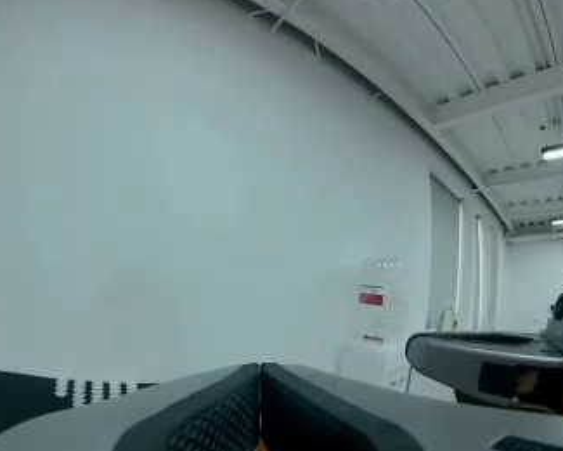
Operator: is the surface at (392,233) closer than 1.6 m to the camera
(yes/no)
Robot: no
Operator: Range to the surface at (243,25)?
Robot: approximately 1.43 m
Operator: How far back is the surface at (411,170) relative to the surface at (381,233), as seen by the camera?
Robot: approximately 0.50 m
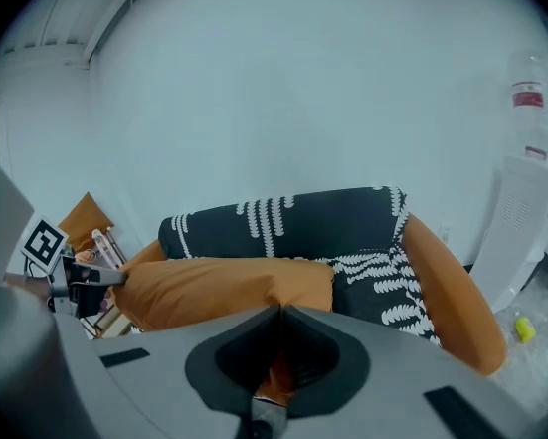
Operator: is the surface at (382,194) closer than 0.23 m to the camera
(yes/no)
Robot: no
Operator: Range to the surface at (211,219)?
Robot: approximately 0.85 m
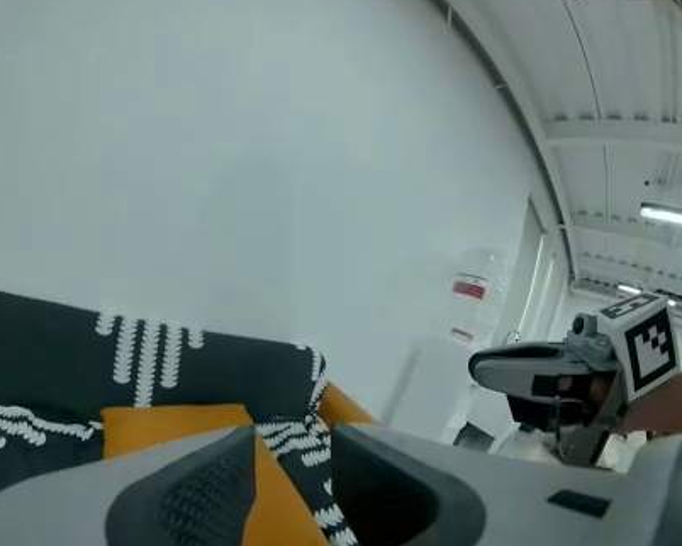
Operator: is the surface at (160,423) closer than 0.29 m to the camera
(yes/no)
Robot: no
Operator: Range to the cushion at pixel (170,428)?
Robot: approximately 0.44 m
